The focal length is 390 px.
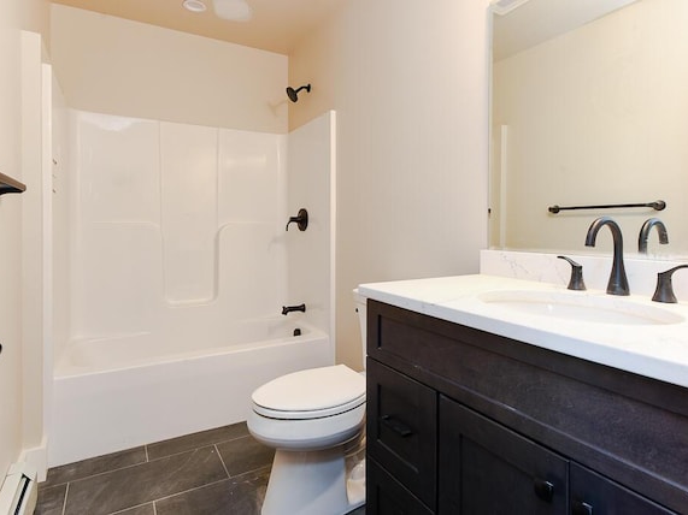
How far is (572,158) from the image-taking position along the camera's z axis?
1232mm

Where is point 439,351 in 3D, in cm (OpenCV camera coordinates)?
(22, 22, 90)

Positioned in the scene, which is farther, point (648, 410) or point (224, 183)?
point (224, 183)

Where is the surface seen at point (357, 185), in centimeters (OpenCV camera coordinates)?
(7, -40, 219)

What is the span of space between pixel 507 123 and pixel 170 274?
2281 mm

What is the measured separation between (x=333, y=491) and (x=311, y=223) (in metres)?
1.64

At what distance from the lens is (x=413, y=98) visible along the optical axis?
1.75 m

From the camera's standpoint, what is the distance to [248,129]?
2.95 m

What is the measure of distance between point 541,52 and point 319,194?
1502mm

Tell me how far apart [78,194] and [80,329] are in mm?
841

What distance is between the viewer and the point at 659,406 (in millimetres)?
534

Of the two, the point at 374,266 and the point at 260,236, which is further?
the point at 260,236

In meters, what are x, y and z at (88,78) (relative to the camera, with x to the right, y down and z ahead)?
(-1.59, -1.11, 2.40)

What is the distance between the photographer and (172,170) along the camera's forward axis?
2.68 meters

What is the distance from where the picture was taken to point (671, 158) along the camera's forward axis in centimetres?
101

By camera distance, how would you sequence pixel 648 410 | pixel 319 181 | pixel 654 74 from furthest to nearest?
1. pixel 319 181
2. pixel 654 74
3. pixel 648 410

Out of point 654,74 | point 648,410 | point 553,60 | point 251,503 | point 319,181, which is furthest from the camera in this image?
point 319,181

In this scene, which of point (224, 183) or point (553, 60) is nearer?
point (553, 60)

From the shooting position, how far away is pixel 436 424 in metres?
0.90

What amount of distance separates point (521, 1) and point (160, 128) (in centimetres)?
225

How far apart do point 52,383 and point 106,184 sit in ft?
4.20

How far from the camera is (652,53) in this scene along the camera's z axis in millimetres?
1039

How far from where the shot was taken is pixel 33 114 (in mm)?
1734
